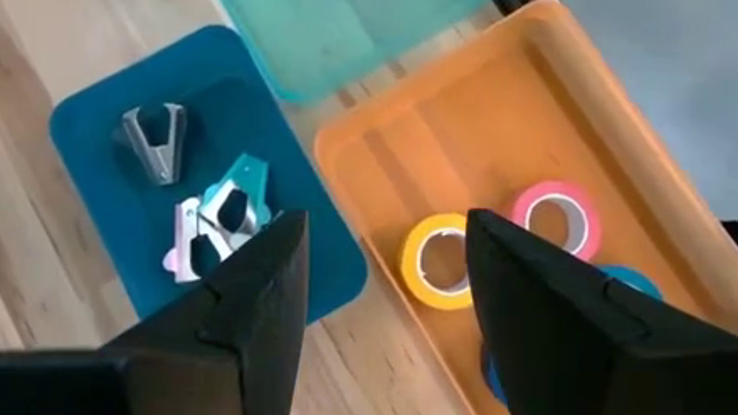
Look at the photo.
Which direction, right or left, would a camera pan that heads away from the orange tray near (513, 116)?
left
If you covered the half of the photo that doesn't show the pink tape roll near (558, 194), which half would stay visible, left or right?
right
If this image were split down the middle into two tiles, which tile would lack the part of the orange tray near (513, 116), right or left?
left
